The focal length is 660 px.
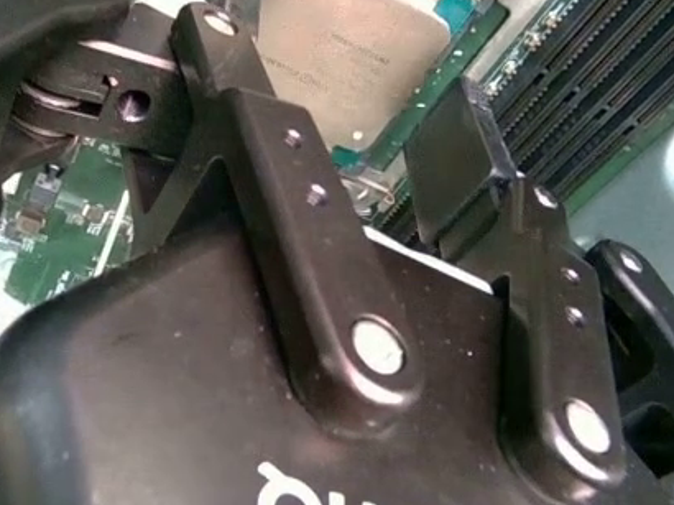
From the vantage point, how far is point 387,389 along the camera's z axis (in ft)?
0.196

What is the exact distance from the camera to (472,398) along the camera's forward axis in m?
0.074

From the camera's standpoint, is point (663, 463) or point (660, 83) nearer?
point (663, 463)

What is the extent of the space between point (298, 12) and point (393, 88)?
0.029m

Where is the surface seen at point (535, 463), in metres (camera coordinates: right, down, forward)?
(0.020, 0.022, 0.069)

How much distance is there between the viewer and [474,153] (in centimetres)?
12.2

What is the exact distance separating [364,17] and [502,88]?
43mm

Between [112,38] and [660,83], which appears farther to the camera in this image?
[660,83]

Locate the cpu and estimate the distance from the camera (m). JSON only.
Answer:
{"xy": [349, 25], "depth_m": 0.143}

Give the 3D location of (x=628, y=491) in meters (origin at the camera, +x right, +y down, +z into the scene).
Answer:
(0.033, 0.027, 0.077)

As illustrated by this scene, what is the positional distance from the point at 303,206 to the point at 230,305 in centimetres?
1.5

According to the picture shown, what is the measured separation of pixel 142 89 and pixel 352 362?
0.063 meters

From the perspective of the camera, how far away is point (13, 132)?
0.313ft

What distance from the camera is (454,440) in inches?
2.68

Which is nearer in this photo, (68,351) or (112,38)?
(68,351)

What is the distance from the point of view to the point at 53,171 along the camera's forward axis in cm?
17.4

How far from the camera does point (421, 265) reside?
8.7 centimetres

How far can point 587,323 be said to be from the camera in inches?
3.48
